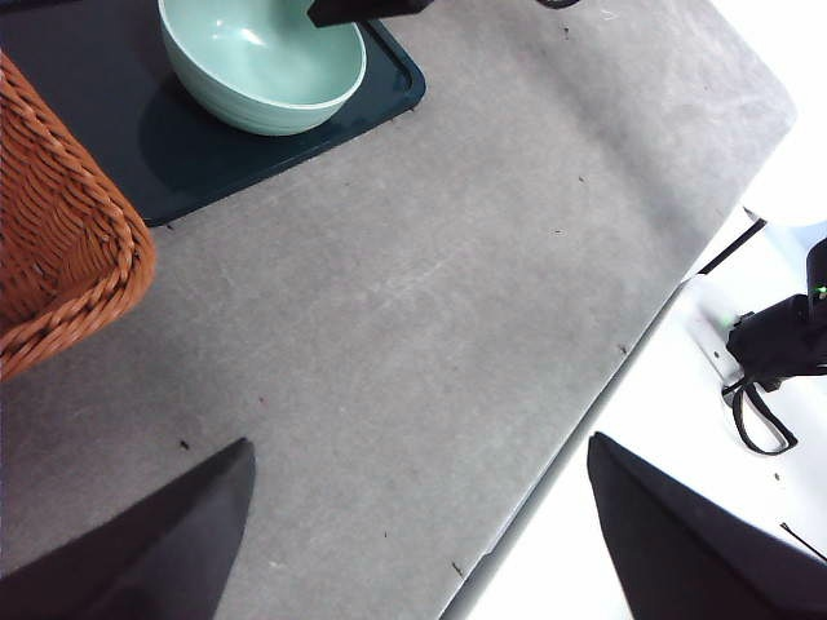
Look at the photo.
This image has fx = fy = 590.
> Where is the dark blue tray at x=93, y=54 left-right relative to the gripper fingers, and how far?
20 centimetres left
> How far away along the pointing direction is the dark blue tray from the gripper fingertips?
27 centimetres
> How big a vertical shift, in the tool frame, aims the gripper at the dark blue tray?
9 centimetres up
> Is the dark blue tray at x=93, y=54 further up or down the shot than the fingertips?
up
